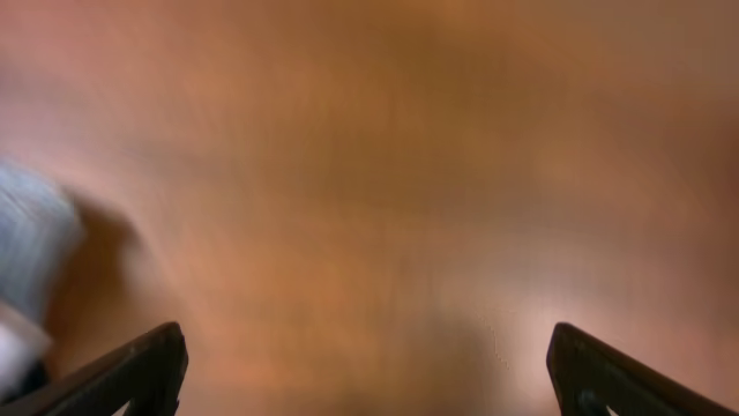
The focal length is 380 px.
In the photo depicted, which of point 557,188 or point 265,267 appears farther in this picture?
point 557,188

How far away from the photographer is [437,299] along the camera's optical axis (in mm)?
293

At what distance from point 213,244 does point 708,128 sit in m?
0.555

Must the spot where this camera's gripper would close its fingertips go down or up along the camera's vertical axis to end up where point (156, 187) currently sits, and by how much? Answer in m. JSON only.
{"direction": "up", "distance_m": 0.048}

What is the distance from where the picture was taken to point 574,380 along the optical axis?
0.275 ft

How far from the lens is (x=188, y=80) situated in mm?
262

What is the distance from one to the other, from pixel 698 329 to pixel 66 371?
0.538 meters

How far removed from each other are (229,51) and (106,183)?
0.124m

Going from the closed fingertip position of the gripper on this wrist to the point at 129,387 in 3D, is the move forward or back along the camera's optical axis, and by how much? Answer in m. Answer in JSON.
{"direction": "back", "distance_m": 0.021}

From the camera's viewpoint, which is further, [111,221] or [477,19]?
[477,19]

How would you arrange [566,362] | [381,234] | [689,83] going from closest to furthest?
[566,362]
[381,234]
[689,83]

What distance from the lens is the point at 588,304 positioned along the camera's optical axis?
34.0 centimetres

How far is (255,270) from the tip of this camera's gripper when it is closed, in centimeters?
17.7

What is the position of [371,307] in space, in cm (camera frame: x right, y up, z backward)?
(0.1, -7.2, -27.5)

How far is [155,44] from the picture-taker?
25.9 centimetres

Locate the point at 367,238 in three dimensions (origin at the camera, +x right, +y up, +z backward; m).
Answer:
(-0.002, -0.022, -0.284)

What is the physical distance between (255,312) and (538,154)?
28.3cm

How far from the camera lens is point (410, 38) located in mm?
327

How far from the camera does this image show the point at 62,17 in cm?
24.3

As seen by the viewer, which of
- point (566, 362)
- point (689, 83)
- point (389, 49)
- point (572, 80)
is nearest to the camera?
point (566, 362)

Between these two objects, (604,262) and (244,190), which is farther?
(604,262)

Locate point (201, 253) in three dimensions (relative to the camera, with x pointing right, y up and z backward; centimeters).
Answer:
(-11.1, -2.9, -24.6)

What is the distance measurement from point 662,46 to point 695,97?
74mm

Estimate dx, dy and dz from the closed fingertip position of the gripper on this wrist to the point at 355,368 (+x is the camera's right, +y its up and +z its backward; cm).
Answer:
(-1.0, -7.8, -16.9)

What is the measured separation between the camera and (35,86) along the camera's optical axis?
232 millimetres

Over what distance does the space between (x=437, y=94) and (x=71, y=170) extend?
0.273 metres

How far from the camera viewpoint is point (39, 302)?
0.214 meters
